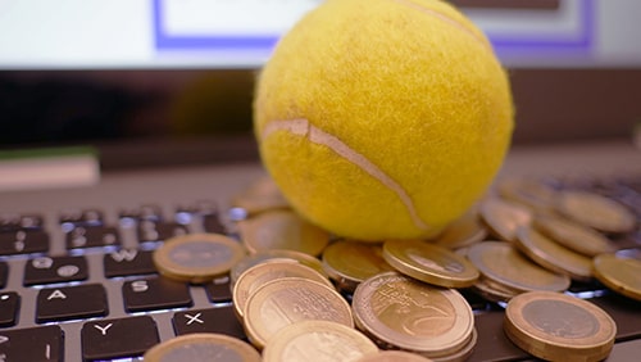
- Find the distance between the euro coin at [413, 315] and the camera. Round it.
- About 19 cm.
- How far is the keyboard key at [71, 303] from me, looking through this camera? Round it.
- Its depth is about 19 cm.
